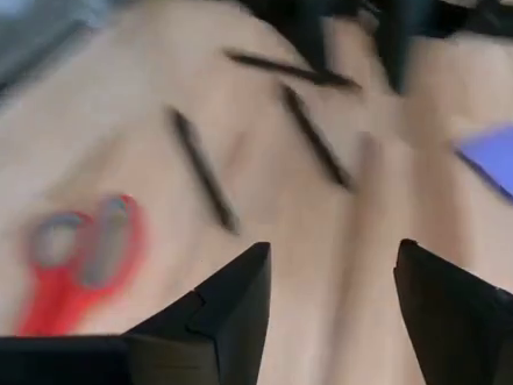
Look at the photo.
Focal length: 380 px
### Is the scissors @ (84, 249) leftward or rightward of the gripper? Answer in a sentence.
Compared with the jaws, the scissors @ (84, 249) is off to the left.

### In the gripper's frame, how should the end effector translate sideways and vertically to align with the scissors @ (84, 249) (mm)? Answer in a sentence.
The alignment correction needed for the scissors @ (84, 249) in the gripper's frame is 147 millimeters left and 60 millimeters down.

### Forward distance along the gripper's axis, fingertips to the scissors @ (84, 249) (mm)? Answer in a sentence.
Measured along the approach axis, the fingertips are short of the scissors @ (84, 249) by 110 millimeters.

